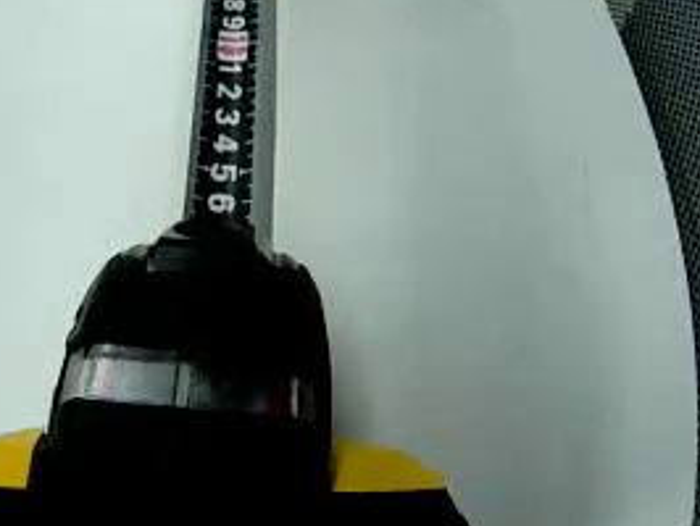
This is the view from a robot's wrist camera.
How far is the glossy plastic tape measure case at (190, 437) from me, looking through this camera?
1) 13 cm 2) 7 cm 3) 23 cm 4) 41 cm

2

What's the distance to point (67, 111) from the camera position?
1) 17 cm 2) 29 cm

1

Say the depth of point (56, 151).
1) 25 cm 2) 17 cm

2

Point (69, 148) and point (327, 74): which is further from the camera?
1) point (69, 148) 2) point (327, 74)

2

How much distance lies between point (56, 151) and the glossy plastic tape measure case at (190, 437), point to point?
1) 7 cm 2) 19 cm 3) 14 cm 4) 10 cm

3

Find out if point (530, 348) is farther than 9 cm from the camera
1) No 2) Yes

2

